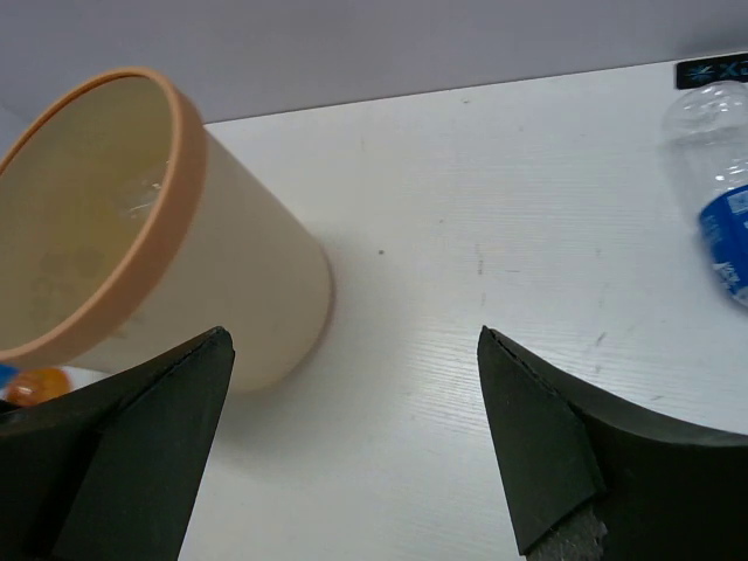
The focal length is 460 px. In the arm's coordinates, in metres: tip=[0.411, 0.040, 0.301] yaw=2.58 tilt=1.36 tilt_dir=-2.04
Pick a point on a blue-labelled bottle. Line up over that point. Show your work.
Blue-labelled bottle: pixel (705, 125)
Spot straight below the gripper: (501, 444)
Offset right in the picture ≈ 0.214 m
Offset up in the picture ≈ 0.267 m
Picture right, in the arm's axes = (cos(yaw), sin(yaw)) = (cos(2.58), sin(2.58)) = (-0.846, 0.533)
Picture up, in the arm's axes = (-sin(yaw), cos(yaw)) = (-0.533, -0.846)
Move = offset right * picture right + offset up * picture up = 0.214 * (-0.846, 0.533) + 0.267 * (-0.533, -0.846) = (-0.323, -0.112) m
New position = tip + move = (0.411, 0.040) + (-0.323, -0.112) = (0.088, -0.072) m
Distance to move = sqrt((-0.323)^2 + (-0.112)^2) = 0.342 m
Lined up to begin with (within 0.02 m)? 0.342 >= 0.02, so no
